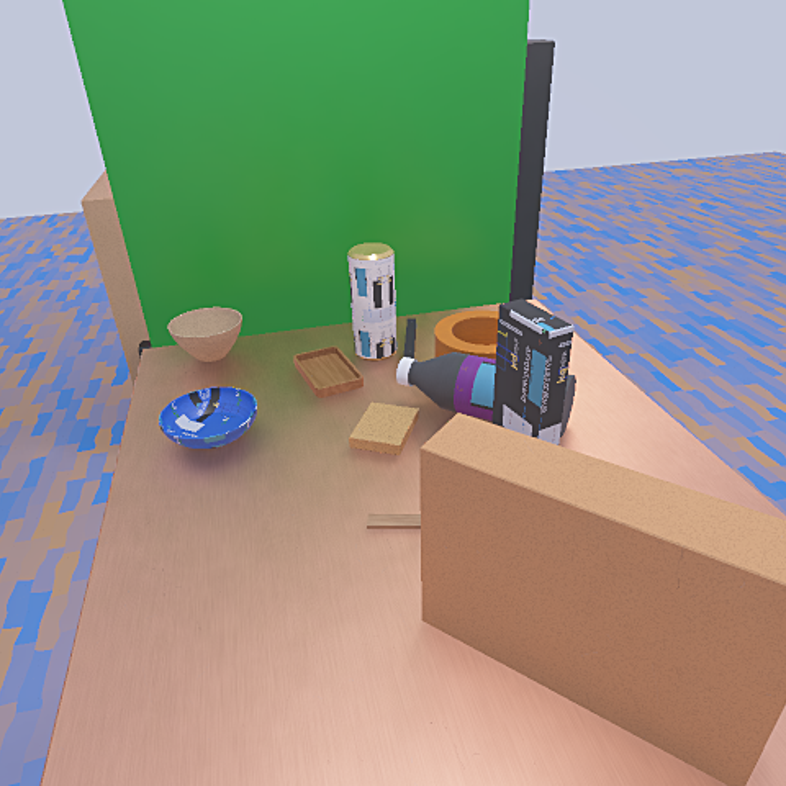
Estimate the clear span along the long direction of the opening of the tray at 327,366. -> 87 mm
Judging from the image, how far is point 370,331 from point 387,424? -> 161 mm
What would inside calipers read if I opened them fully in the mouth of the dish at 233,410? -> 94 mm
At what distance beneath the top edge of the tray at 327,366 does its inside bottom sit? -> 8 mm
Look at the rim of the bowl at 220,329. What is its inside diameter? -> 86 mm
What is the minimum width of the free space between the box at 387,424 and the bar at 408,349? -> 93 mm
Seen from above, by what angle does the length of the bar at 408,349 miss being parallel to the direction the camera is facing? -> 5°
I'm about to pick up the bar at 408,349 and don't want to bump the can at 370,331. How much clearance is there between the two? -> 10 mm
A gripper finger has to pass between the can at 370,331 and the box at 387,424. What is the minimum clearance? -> 112 mm
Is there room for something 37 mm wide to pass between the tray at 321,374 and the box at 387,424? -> yes
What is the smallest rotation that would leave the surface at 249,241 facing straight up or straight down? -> 90°
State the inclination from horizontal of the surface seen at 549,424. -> 90°
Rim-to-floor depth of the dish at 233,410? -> 22 mm
